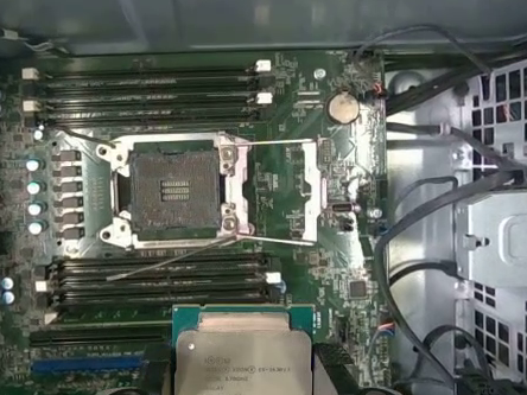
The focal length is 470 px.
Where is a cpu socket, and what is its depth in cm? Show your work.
Position in the image: (177, 184)
Edges: (110, 192), (242, 189)
Span in pixels = √((242 − 110)² + (192 − 189)²) = 132 px
Real span ≈ 8.7 cm
Depth = focal length × real span ÷ span in pixels = 470 × 8.7 ÷ 132 = 31.0 cm
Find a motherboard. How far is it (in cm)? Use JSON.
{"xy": [95, 193], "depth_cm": 31.5}
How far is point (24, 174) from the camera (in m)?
0.314
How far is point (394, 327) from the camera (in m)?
0.335
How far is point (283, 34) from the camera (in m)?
0.287
